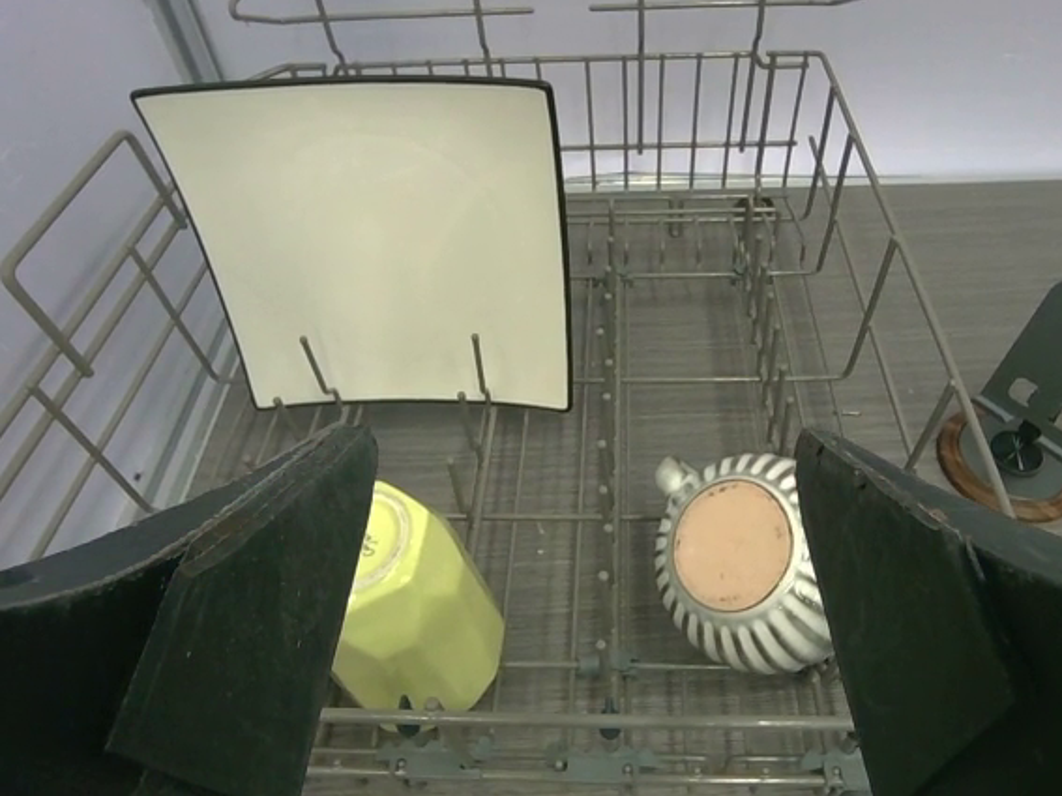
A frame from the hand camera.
Looking at the gripper camera image, is the square plate at x=381, y=216 narrower than 20in? (yes/no) -> Yes
Which horizontal direction in the frame leads the square plate at x=381, y=216 to the dish rack at x=752, y=306? -> Right
Toward the square plate at x=381, y=216: does the dish rack at x=752, y=306 go closer to the camera or farther from the camera? -> Closer
